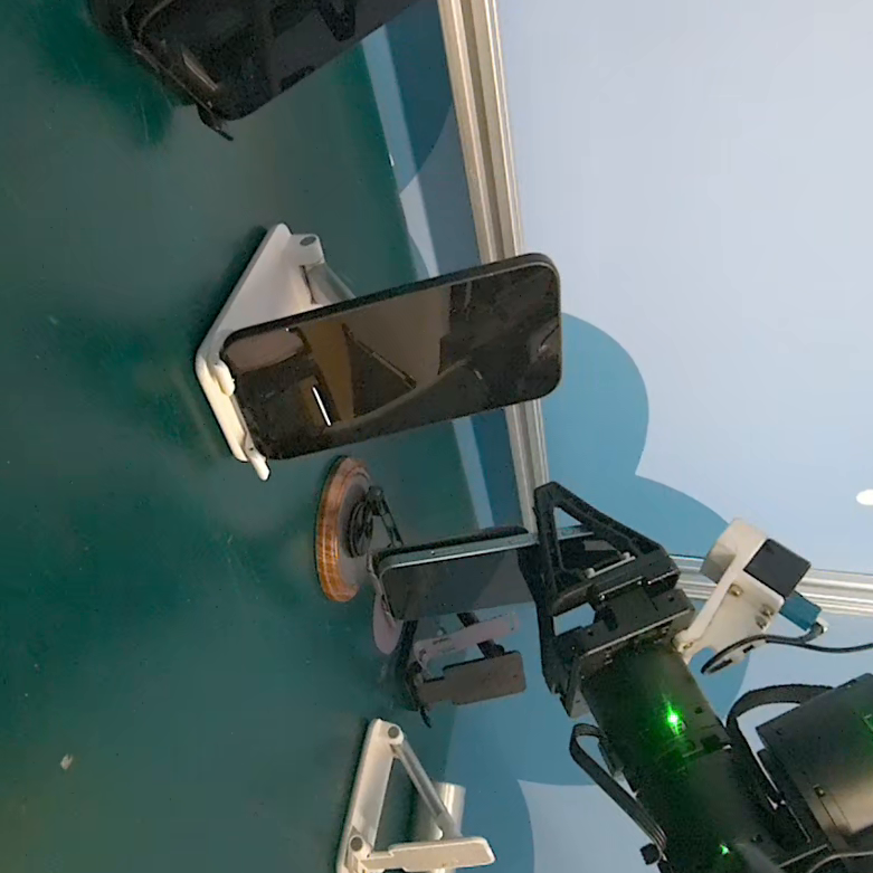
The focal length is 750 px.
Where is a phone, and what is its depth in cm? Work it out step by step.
Pixel: (442, 349)
Edges: (236, 400), (560, 319)
Apparent size = sqrt((560 - 236)^2 + (400 - 319)^2) = 334 px
Real size ≈ 14.0 cm
Depth = focal length * real size / apparent size = 750 * 14.0 / 334 = 31.4 cm
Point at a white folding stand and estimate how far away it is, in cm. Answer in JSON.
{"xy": [449, 852], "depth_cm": 52.0}
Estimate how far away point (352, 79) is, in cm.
48.9
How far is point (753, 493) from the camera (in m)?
0.794
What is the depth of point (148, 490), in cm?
30.9
